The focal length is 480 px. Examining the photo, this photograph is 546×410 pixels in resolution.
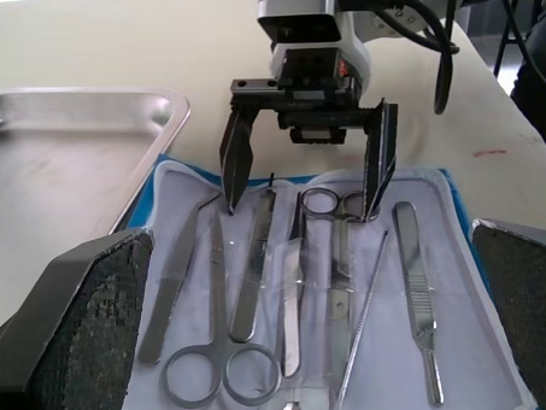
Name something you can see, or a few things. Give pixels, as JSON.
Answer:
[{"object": "ring handles", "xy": [333, 199]}]

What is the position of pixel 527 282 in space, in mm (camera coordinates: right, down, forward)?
(44, 13, 82)

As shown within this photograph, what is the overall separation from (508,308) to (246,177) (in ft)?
0.68

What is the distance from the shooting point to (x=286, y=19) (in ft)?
0.77

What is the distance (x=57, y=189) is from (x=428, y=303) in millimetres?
247

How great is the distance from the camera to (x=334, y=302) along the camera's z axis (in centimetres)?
21.7

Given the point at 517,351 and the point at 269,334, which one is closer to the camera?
the point at 517,351

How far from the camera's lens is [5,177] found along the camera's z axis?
1.122 feet

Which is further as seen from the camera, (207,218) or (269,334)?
(207,218)

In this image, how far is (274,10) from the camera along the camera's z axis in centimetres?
23.1

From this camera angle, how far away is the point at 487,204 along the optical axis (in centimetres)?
26.2

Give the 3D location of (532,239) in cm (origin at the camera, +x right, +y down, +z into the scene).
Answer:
(4.4, 0.6, 8.1)

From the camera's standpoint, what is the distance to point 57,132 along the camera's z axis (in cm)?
38.5

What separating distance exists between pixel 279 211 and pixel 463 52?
266 millimetres

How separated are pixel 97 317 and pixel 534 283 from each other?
7.1cm

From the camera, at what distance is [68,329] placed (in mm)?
63

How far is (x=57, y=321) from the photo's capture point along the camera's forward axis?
6.2cm

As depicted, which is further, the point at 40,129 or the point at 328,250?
the point at 40,129
